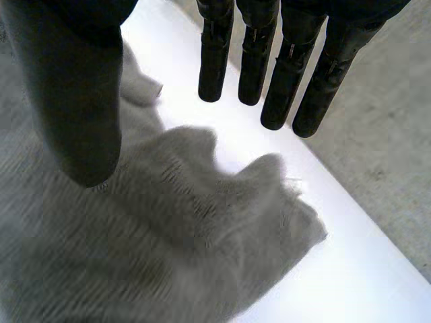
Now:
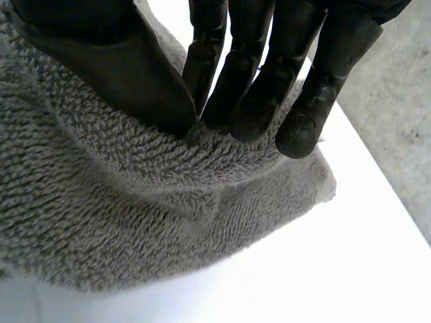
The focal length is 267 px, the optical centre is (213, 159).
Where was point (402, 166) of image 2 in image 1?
[374, 199]
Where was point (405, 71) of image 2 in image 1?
[359, 123]
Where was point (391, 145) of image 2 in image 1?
[362, 183]
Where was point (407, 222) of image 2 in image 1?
[389, 247]
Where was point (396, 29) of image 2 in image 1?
[345, 92]
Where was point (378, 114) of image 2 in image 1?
[346, 159]
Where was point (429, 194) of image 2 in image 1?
[401, 220]
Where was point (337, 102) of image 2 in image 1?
[311, 152]
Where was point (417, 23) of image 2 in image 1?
[359, 88]
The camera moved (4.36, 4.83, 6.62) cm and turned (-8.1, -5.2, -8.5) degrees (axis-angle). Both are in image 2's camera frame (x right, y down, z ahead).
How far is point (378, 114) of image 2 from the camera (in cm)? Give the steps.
In image 1: (346, 159)
Lens distortion: small
With the camera's turn undone = (346, 159) rotated by (8.1, 5.2, 8.5) degrees = (380, 143)
Disparity in y = 143 - 114 = 29 px
Pixels from centre = 143 - 159 = -16 px
Depth = (focal length · move down - pixels from centre · move ahead) / disparity = (267 · 4.83 - (-16) · 6.62) / 29 = (1289.61 - (-105.92)) / 29 = 1395.53 / 29 = 48.1 cm
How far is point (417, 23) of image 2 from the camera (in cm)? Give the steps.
In image 1: (359, 88)
Lens distortion: small
With the camera's turn undone = (359, 88) rotated by (8.1, 5.2, 8.5) degrees = (413, 67)
Disparity in y = 67 - 23 = 44 px
Pixels from centre = 67 - 159 = -92 px
Depth = (focal length · move down - pixels from centre · move ahead) / disparity = (267 · 4.83 - (-92) · 6.62) / 44 = (1289.61 - (-609.04)) / 44 = 1898.65 / 44 = 43.2 cm
